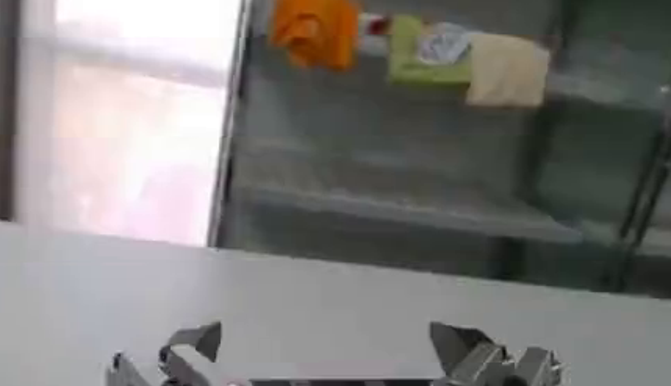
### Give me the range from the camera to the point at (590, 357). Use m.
About 0.56 meters

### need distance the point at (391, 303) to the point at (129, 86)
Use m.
About 1.35 meters

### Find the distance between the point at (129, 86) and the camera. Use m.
About 1.61 meters

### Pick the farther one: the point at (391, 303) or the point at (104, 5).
The point at (104, 5)

